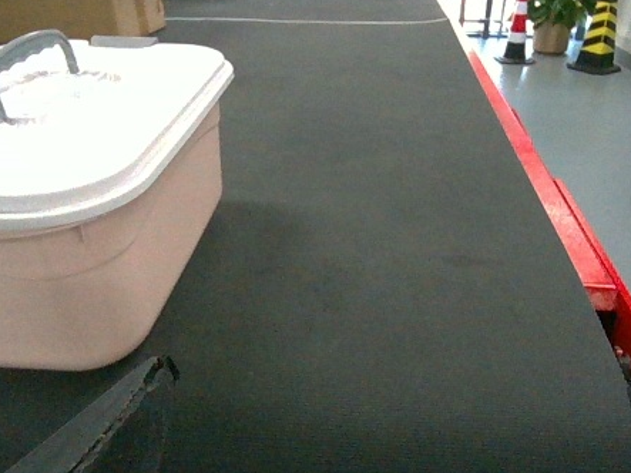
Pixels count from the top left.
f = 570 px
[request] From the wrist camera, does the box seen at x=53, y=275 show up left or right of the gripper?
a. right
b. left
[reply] b
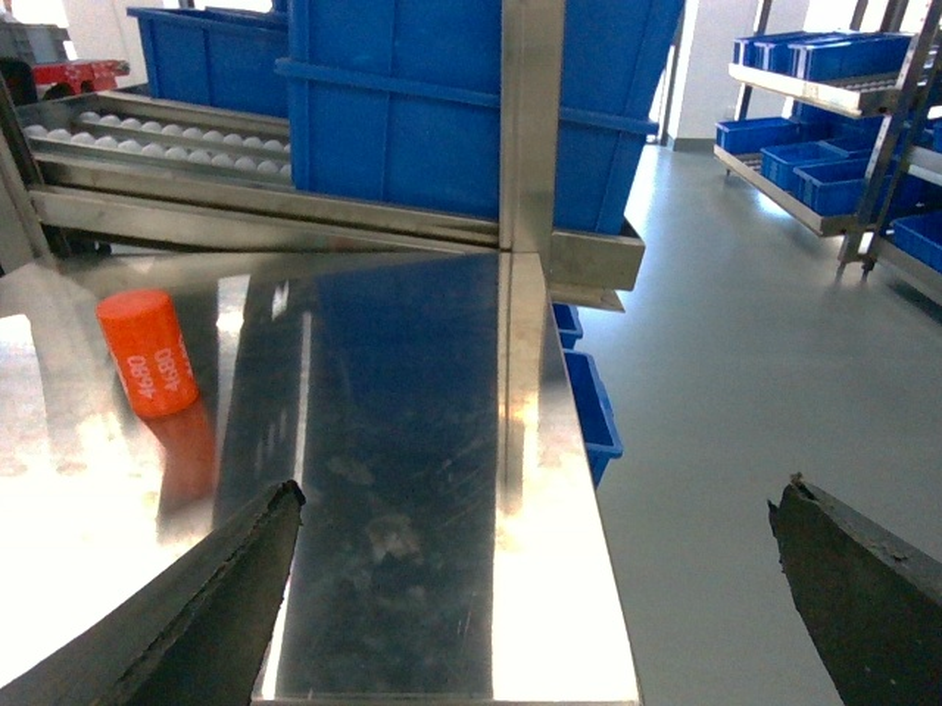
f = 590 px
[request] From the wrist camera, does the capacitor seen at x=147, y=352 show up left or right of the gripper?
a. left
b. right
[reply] a
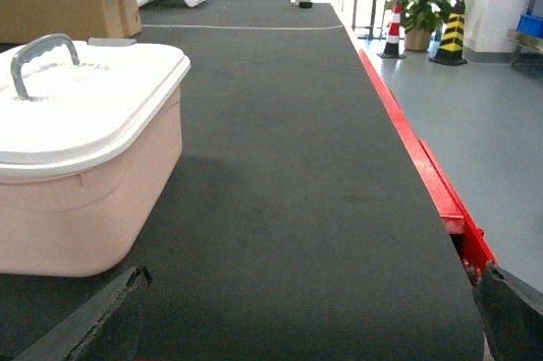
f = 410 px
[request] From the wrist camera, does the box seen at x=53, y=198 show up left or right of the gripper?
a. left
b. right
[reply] a
